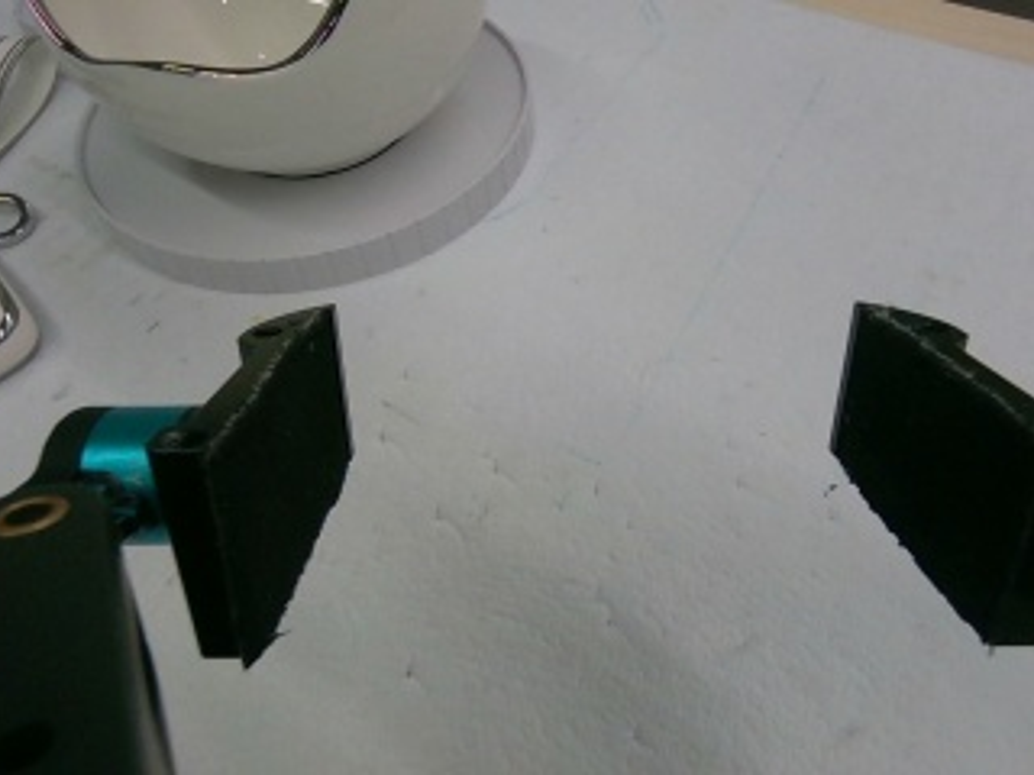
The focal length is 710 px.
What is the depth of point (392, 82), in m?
0.20
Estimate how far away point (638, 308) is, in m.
0.22
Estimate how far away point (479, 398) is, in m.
0.20
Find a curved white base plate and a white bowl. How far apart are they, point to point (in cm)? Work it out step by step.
Curved white base plate: pixel (231, 230), depth ≈ 22.7 cm
White bowl: pixel (276, 88), depth ≈ 18.2 cm
Difference in the image plane ≈ 4.1 cm
Depth difference = 22.7 − 18.2 = 4.5 cm
Total distance = √(difference in the image plane² + depth difference²) = √(4.1² + 4.5²) = 6.1 cm
